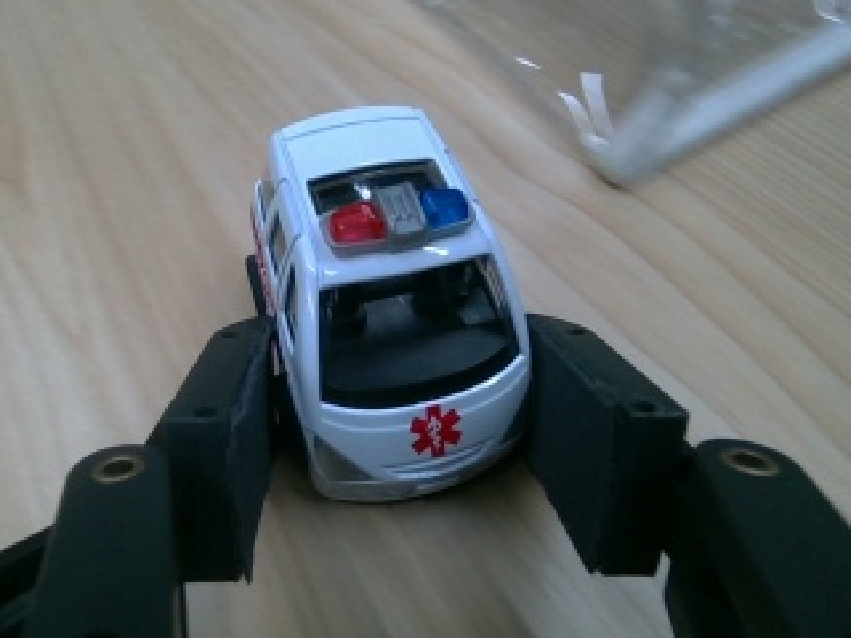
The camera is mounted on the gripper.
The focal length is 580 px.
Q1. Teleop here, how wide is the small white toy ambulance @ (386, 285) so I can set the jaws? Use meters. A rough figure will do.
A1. It measures about 0.03 m.

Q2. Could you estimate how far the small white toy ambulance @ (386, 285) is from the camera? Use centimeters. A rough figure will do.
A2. That's 8 cm.

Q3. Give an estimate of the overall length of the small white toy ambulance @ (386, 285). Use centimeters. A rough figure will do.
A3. close to 6 cm

